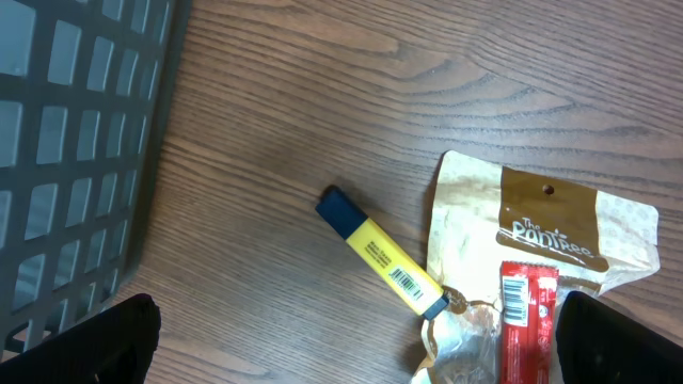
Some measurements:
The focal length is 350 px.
Would panning the wrist camera slightly left bring the crinkled tan pouch nearer the image centre?
1. yes 2. no
2.
In top-left-origin pixel coordinates, is the y of the red sachet seen at x=529, y=281 minus the y of the crinkled tan pouch positive or negative?
1. negative 2. positive
2.
Using top-left origin pixel coordinates, which of the crinkled tan pouch or the red sachet seen at x=529, y=281 has the minimum vertical coordinate?
1. the crinkled tan pouch 2. the red sachet
1.
If the crinkled tan pouch were pushed to the left in the image, would it end up nearer the photo's centre?
1. yes 2. no
1.
